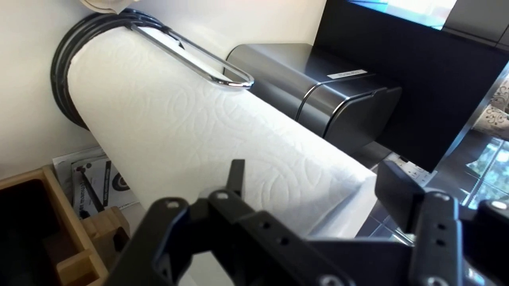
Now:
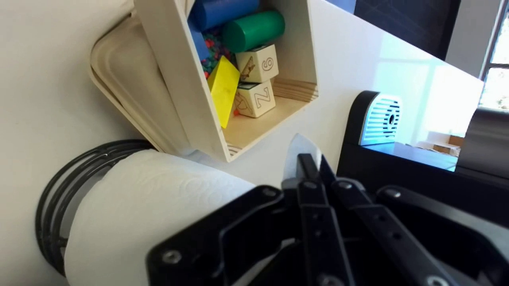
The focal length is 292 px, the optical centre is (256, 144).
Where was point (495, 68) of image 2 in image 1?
out of view
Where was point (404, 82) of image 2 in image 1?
out of view
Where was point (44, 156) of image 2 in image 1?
out of view
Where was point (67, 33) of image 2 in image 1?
out of view
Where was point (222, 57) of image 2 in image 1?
out of view
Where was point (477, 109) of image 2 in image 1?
out of view
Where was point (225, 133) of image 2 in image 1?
out of view
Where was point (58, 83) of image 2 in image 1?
out of view
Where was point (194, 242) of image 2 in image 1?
on the gripper
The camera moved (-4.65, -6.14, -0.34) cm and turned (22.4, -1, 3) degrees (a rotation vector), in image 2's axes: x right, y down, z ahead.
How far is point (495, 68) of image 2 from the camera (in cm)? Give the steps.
Same point in image 1: out of view, so can't triangulate
Estimated depth ≈ 308.4 cm
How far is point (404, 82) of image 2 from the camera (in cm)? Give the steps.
Same point in image 1: out of view, so can't triangulate
Estimated depth ≈ 82.5 cm
